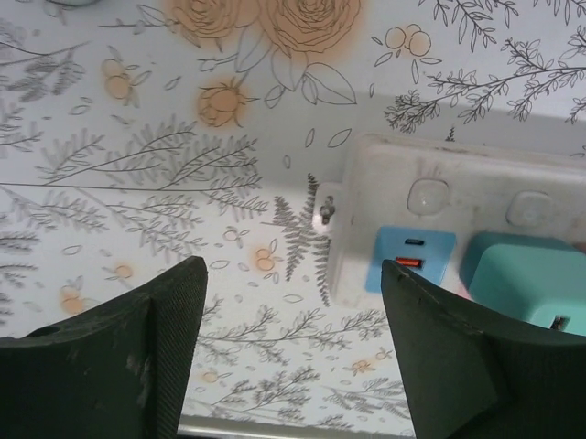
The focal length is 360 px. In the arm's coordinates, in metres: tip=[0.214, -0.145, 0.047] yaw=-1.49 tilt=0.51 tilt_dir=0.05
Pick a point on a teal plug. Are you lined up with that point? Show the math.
Teal plug: at (531, 283)
Going straight down, the gripper lands at: (292, 230)
Offset right in the picture ≈ 0.079 m
Offset up in the picture ≈ 0.009 m (measured in the arm's xy plane; from this camera angle, the point appears below the landing spot)
Picture right, in the arm's axes = (cos(yaw), sin(yaw)) = (cos(-1.49), sin(-1.49)) = (0.081, -0.997)
Picture up, in the arm's axes = (-sin(yaw), cos(yaw)) = (0.997, 0.081)
Move = offset right × picture right + offset up × picture up = 0.079 × (0.081, -0.997) + 0.009 × (0.997, 0.081) = (0.015, -0.078) m
Target = tip + move = (0.214, -0.145) + (0.015, -0.078) = (0.229, -0.223) m
Length of the move = √(0.015² + (-0.078)²) = 0.079 m
Lined up (within 0.02 m)? 0.079 ≥ 0.02, so no
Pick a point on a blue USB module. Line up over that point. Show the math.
Blue USB module: at (412, 255)
Going straight down, the gripper lands at: (292, 230)
Offset right in the picture ≈ 0.052 m
Offset up in the picture ≈ 0.001 m
Picture right, in the arm's axes = (cos(yaw), sin(yaw)) = (cos(-1.49), sin(-1.49)) = (0.081, -0.997)
Picture up, in the arm's axes = (-sin(yaw), cos(yaw)) = (0.997, 0.081)
Move = offset right × picture right + offset up × picture up = 0.052 × (0.081, -0.997) + 0.001 × (0.997, 0.081) = (0.005, -0.052) m
Target = tip + move = (0.214, -0.145) + (0.005, -0.052) = (0.219, -0.197) m
Length of the move = √(0.005² + (-0.052)²) = 0.052 m
Lined up already (within 0.02 m)? 0.052 ≥ 0.02, so no
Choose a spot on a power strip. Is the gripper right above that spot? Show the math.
Power strip: at (430, 165)
Going straight down, the gripper lands at: (292, 230)
Offset right in the picture ≈ 0.053 m
Offset up in the picture ≈ 0.041 m
Picture right, in the arm's axes = (cos(yaw), sin(yaw)) = (cos(-1.49), sin(-1.49)) = (0.081, -0.997)
Picture up, in the arm's axes = (-sin(yaw), cos(yaw)) = (0.997, 0.081)
Move = offset right × picture right + offset up × picture up = 0.053 × (0.081, -0.997) + 0.041 × (0.997, 0.081) = (0.045, -0.050) m
Target = tip + move = (0.214, -0.145) + (0.045, -0.050) = (0.259, -0.195) m
Length of the move = √(0.045² + (-0.050)²) = 0.067 m
Lined up (within 0.02 m)? 0.067 ≥ 0.02, so no
